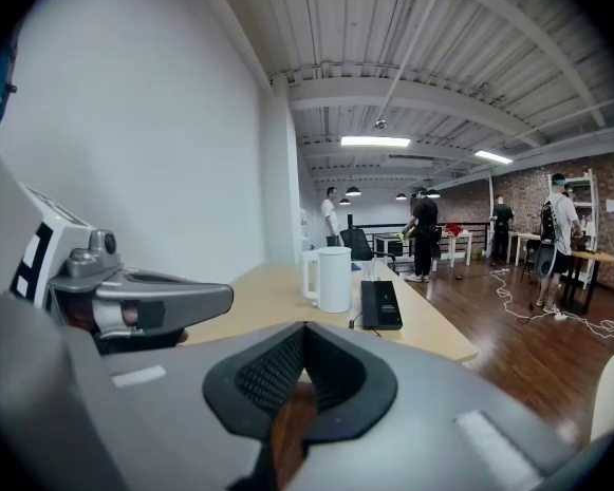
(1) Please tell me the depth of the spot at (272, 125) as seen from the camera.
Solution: about 4.7 feet
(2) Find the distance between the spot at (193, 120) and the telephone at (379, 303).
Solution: about 3.7 feet
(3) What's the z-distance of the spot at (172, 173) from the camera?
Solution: about 1.7 feet
